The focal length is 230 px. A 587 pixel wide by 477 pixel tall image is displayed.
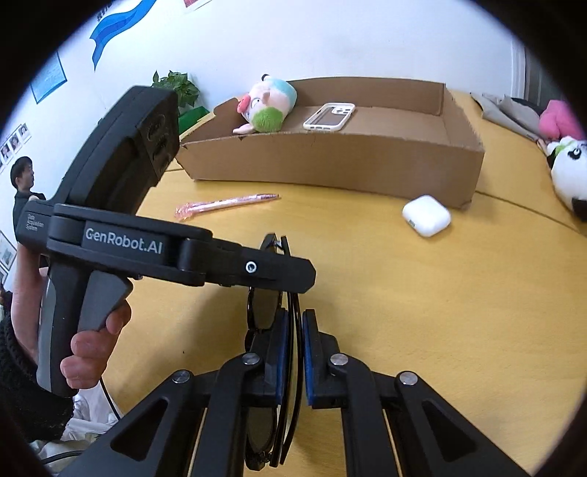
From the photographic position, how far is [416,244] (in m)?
0.23

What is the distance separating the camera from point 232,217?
0.32m

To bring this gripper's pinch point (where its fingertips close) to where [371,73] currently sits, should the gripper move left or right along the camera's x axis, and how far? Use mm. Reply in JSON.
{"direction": "right", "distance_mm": 353}

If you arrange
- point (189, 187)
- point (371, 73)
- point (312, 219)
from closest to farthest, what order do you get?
1. point (312, 219)
2. point (189, 187)
3. point (371, 73)

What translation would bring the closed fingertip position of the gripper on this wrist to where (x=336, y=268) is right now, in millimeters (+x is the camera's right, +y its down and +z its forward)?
(41, -15, 104)

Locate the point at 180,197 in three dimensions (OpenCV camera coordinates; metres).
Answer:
(-0.227, -0.100, 0.393)

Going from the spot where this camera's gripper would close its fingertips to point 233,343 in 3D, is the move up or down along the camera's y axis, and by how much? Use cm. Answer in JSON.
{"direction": "down", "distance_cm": 5.7}

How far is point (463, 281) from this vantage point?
0.19 m

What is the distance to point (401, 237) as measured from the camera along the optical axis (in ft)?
0.78

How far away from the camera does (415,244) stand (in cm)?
22.9

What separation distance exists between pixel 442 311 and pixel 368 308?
0.07 metres

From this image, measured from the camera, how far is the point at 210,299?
0.24 meters

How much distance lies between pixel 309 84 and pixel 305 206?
0.39 m

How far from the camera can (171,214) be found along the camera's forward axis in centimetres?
36.3

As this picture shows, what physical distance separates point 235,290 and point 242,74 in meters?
1.13

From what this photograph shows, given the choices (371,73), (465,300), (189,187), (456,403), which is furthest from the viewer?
(371,73)

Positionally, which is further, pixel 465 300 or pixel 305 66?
pixel 305 66

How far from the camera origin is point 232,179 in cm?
36.5

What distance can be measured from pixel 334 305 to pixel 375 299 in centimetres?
4.1

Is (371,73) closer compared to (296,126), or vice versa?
(296,126)

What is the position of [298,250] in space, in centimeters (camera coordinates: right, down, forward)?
(0.3, 0.3, 25.7)

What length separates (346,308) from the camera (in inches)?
8.01

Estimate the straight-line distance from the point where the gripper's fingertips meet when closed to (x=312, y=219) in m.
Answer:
0.17

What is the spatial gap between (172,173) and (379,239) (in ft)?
1.65

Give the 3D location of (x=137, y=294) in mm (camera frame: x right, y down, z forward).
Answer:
(-233, 68, 265)

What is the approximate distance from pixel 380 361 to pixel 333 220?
6.83 inches

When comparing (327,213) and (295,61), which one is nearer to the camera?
(327,213)
